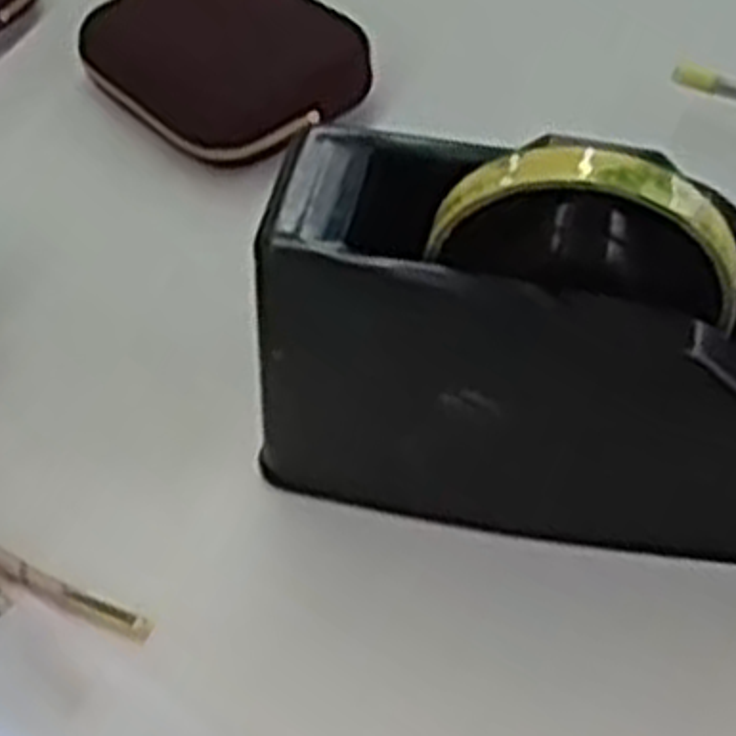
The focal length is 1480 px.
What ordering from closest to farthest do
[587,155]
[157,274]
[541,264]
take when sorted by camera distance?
[587,155]
[541,264]
[157,274]

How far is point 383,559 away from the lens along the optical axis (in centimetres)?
42.4

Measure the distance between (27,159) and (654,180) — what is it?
0.273m

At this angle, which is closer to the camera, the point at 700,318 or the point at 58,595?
the point at 700,318

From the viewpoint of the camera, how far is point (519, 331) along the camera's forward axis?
381 mm

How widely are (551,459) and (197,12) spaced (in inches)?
10.32

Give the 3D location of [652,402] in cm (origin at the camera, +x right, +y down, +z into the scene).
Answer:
(7.2, 0.9, 38.1)

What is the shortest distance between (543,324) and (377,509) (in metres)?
0.087

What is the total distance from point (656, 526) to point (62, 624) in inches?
6.56

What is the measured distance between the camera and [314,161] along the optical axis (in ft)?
1.313

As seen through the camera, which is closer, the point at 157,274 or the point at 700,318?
the point at 700,318

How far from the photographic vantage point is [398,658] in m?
0.399

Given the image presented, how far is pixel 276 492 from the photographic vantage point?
1.450 feet

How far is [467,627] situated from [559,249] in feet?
0.345

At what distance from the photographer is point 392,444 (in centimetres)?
41.4

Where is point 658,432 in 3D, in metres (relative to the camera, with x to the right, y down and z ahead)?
(0.075, 0.017, 0.387)

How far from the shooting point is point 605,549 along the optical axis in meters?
0.421

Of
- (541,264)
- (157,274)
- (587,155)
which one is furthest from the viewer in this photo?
(157,274)

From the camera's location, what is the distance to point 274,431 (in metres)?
0.428

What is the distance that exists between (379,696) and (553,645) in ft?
0.163

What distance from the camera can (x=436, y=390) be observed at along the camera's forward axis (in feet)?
1.297

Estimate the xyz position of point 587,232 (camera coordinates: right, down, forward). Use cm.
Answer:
(5.8, -3.6, 39.3)

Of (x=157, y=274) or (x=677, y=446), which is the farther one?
(x=157, y=274)
